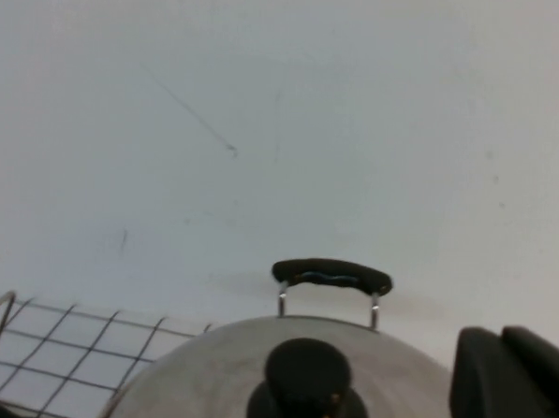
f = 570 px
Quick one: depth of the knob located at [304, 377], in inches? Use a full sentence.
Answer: Along the camera's viewing axis, the knob located at [304, 377] is 9.1 inches out.
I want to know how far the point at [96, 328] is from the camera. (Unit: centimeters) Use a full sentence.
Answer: From the viewpoint of this photo, the point at [96, 328] is 53.8 centimeters away.
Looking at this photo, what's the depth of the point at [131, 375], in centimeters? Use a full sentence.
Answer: From the viewpoint of this photo, the point at [131, 375] is 48.9 centimeters away.
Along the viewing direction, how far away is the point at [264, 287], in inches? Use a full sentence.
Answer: Along the camera's viewing axis, the point at [264, 287] is 21.1 inches out.
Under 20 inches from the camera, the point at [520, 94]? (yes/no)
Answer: yes
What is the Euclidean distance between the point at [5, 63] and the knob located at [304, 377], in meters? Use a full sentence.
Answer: The real-world distance between the point at [5, 63] and the knob located at [304, 377] is approximately 0.387 meters.
